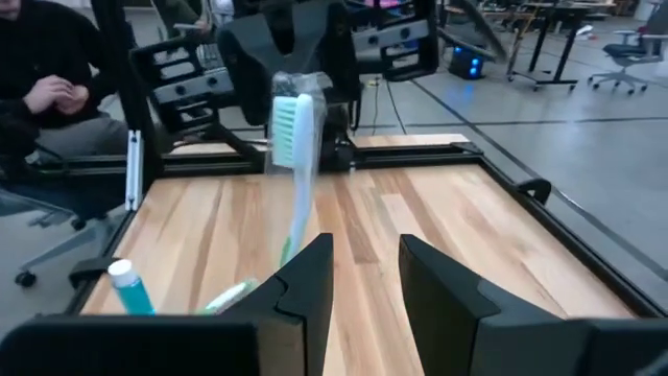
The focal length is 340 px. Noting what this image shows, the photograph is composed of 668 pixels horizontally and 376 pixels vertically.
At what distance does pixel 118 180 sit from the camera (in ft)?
2.29

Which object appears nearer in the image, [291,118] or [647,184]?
[291,118]

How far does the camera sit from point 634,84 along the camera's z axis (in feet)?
15.69

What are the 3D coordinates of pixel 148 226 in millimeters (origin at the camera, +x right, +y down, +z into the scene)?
(-315, 62, 575)

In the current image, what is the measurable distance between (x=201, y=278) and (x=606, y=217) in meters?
2.65

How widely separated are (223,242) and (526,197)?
571mm

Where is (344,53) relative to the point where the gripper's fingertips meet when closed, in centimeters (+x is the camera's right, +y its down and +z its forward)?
(-0.4, -9.6, 8.4)

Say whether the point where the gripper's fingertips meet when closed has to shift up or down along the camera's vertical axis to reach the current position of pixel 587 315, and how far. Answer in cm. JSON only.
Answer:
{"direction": "down", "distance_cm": 15.0}

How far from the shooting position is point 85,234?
163.2 centimetres

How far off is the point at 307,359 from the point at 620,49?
6.62m

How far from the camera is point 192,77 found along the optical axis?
0.675ft

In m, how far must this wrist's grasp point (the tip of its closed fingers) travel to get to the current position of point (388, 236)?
0.48

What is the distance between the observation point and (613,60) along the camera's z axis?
16.779ft

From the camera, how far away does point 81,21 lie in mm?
1306

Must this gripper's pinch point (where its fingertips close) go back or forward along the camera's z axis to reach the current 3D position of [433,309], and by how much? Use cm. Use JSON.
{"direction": "back", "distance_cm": 3.4}

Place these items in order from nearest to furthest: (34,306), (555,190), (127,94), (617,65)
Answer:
(127,94) → (34,306) → (555,190) → (617,65)

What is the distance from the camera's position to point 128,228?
0.57 m

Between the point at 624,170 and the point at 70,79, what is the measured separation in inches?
147.13

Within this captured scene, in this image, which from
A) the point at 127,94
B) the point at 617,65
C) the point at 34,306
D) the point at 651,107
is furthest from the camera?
the point at 617,65

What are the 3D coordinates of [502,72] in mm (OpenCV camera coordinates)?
(2711, -1880, 5435)

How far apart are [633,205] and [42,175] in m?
3.16

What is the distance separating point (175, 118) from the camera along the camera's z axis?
217 mm

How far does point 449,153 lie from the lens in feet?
2.73

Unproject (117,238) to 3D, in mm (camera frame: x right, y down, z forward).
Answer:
(-351, 80, 547)

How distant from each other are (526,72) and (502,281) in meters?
5.79

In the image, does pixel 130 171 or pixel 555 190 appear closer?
pixel 130 171

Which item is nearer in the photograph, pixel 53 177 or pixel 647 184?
pixel 53 177
